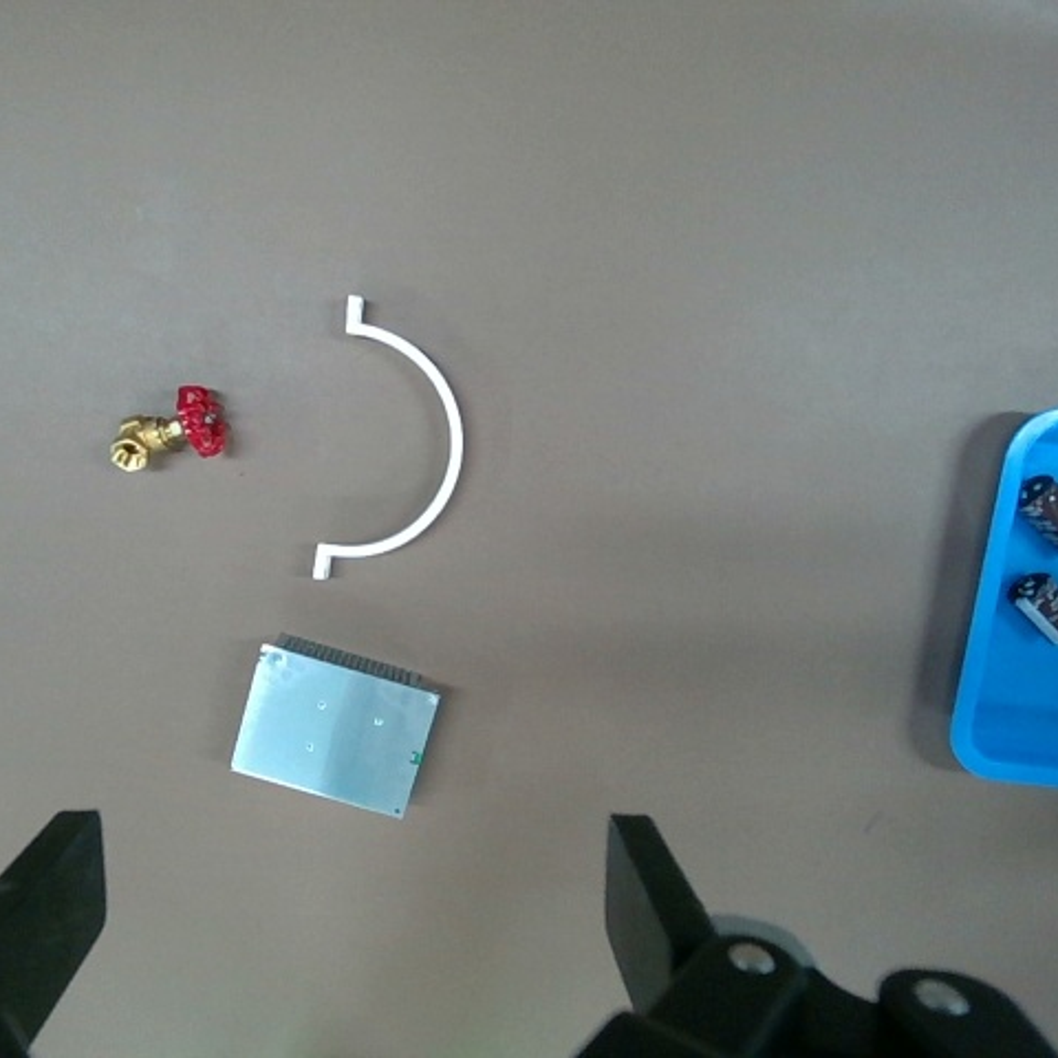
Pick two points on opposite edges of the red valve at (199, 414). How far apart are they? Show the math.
Physical size ≈ 4.9 cm
Opposite edges: (186, 387), (218, 452)
Size in the image = sqrt((218 - 186)^2 + (452 - 387)^2) = 72 px
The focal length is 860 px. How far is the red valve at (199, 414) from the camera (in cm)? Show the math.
Depth = focal length * physical size / size in the image = 860 * 4.9 / 72 = 58.5 cm
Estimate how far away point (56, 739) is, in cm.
65.4
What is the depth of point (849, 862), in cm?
64.5
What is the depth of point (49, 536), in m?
0.632
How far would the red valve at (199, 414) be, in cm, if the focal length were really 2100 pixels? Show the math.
Depth = focal length * physical size / size in the image = 2100 * 4.9 / 72 = 142.9 cm
